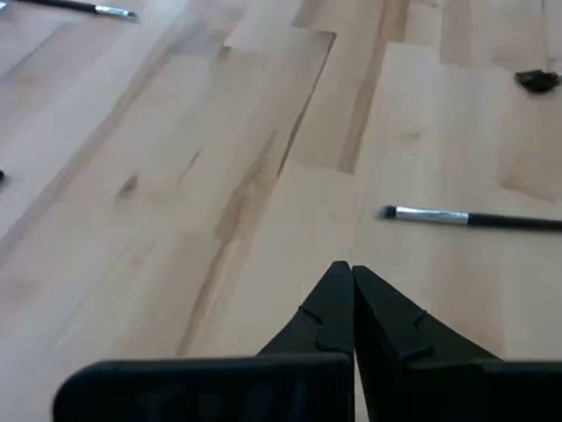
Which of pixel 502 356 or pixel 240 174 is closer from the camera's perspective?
pixel 502 356

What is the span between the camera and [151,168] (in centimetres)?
24.4

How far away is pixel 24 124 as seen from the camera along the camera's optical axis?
27.3 cm

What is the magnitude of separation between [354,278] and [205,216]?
0.463 feet

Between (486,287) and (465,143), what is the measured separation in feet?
0.344

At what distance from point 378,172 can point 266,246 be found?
84mm

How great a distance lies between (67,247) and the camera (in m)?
0.213

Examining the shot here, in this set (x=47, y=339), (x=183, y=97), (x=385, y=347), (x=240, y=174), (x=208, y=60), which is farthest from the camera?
(x=208, y=60)

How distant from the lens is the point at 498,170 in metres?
0.226

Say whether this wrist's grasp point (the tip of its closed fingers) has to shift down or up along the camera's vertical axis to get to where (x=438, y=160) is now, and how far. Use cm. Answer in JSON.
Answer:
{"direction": "up", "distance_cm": 5.3}

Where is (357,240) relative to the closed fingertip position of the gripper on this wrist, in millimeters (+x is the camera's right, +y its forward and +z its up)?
(20, 96, 4)

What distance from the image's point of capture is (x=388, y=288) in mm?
85

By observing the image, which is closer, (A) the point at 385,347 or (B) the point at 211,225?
(A) the point at 385,347

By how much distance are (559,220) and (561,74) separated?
14.6 centimetres

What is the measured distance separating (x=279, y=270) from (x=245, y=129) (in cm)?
10.8

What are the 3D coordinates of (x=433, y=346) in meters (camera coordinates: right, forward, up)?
(0.025, 0.060, -0.022)

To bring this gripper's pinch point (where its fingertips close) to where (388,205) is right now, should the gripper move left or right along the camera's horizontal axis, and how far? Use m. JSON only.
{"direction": "right", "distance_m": 0.040}

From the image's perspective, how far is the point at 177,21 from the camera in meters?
0.345

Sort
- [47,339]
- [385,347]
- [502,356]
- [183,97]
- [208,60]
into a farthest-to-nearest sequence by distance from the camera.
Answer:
[208,60], [183,97], [47,339], [502,356], [385,347]

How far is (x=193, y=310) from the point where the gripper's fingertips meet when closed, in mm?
105

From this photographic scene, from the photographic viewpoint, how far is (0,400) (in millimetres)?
170

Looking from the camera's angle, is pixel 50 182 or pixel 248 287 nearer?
pixel 248 287

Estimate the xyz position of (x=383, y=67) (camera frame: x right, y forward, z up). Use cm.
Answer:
(8.1, 29.4, 11.4)

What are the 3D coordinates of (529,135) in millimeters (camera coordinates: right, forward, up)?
(170, 242, 52)

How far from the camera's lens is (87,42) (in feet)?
1.084

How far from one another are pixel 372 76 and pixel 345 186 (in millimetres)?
113

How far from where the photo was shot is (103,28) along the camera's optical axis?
0.342m
